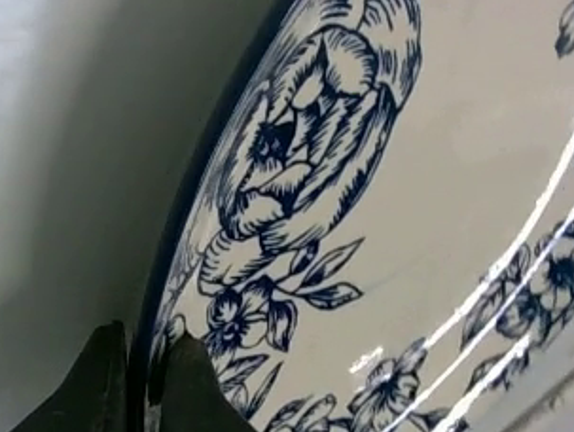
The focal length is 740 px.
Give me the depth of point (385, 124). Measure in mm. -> Roughly 164 mm.
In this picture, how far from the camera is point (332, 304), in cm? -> Looks like 18.0 cm.
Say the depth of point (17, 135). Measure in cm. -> 10.8 cm.
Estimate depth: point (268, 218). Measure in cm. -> The depth is 15.1 cm.
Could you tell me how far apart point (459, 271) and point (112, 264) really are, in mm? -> That's roughly 112 mm.
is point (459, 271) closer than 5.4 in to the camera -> No
